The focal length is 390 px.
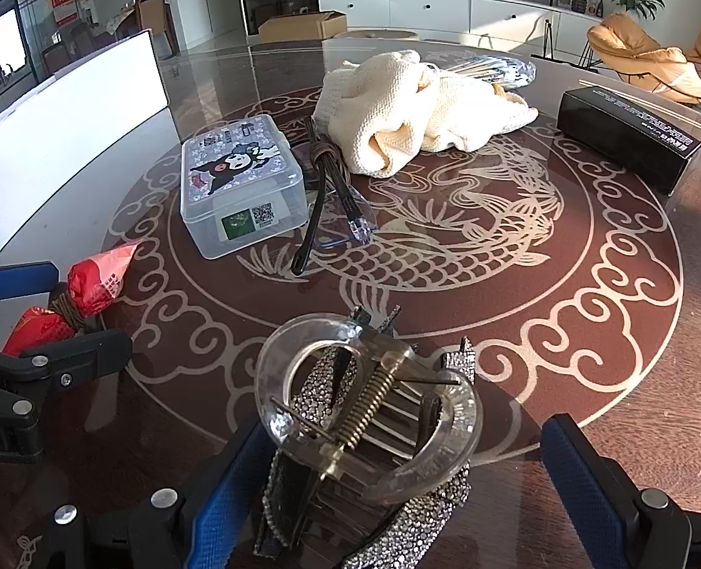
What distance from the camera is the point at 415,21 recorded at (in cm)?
236.5

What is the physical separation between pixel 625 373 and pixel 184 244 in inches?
8.89

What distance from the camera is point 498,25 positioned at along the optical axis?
2092 mm

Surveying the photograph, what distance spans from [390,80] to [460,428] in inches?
6.25

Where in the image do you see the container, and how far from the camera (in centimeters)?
(244, 188), 17.2 centimeters

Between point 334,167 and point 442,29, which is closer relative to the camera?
point 334,167

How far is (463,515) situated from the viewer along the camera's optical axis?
100mm

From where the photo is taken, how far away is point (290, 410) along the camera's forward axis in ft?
0.269

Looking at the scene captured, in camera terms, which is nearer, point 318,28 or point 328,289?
point 328,289

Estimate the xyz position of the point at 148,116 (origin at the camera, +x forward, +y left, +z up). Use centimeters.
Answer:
(38.2, 24.5, 20.0)

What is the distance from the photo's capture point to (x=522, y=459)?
108 mm

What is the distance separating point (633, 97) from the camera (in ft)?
1.078

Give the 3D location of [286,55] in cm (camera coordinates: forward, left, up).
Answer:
(47.4, 10.0, 32.4)

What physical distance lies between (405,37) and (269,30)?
1.101 meters

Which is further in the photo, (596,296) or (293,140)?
(293,140)

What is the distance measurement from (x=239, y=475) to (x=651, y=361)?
15.8 cm

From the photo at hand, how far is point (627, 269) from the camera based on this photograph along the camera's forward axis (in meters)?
0.157

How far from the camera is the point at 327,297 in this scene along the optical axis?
16.5 centimetres
